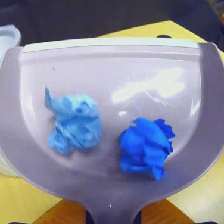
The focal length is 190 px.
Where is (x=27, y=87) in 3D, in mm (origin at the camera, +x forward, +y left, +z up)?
(145, 70, 23)

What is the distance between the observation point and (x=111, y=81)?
14.5 centimetres

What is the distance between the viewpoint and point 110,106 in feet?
0.47

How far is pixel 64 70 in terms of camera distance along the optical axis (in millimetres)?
145

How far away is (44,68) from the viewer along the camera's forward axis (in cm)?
14.5

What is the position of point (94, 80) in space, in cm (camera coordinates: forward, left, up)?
(14.5, 1.4, 2.8)

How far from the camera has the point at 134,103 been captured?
0.14 meters

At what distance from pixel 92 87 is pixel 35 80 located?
0.156ft

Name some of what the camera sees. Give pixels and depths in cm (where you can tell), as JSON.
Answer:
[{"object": "darker blue paper wad", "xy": [145, 147]}, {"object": "light blue paper wad", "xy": [73, 122]}, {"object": "dustpan", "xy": [112, 79], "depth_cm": 14.5}]

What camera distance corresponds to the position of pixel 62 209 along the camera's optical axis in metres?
0.10

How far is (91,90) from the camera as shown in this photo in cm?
14.5

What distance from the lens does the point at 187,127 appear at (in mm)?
140
